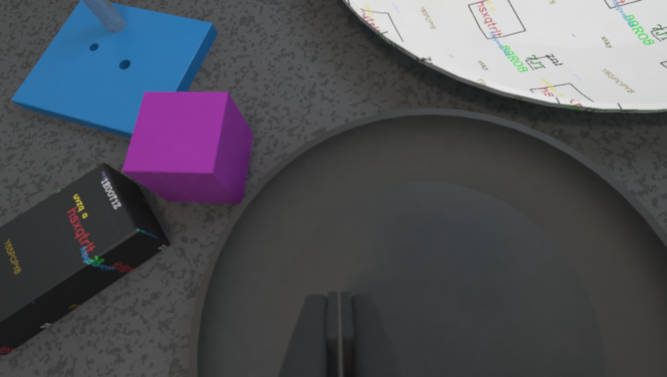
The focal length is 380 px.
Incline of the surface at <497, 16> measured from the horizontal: 0 deg
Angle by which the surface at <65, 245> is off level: 0 deg
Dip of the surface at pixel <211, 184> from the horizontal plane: 90 deg
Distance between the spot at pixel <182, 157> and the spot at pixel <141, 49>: 4 in
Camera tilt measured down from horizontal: 68 deg
